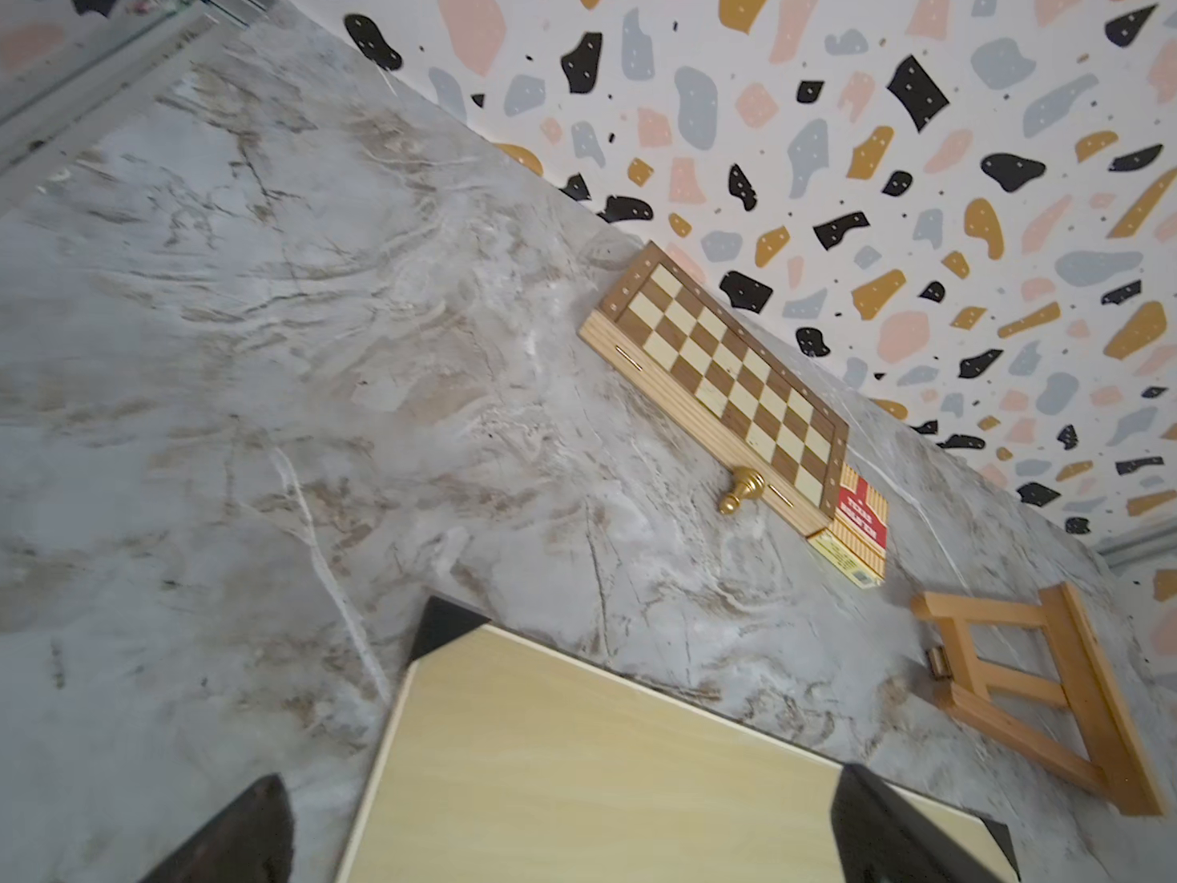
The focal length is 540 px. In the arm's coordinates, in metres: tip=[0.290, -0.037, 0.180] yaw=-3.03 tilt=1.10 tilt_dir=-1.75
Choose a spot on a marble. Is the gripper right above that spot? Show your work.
Marble: at (242, 403)
Where the gripper would land: (371, 826)
Gap right in the picture ≈ -0.093 m
Gap up in the picture ≈ 0.168 m
Picture right, in the arm's axes = (cos(yaw), sin(yaw)) = (cos(-3.03), sin(-3.03)) = (-0.994, -0.111)
Picture up, in the arm's axes = (-sin(yaw), cos(yaw)) = (0.111, -0.994)
Move = gap right × picture right + gap up × picture up = -0.093 × (-0.994, -0.111) + 0.168 × (0.111, -0.994) = (0.111, -0.157) m
Goal = tip + move = (0.290, -0.037) + (0.111, -0.157) = (0.401, -0.194) m
Length of the move = √(0.111² + (-0.157)²) = 0.192 m
Lined up (within 0.02 m)? 0.192 ≥ 0.02, so no
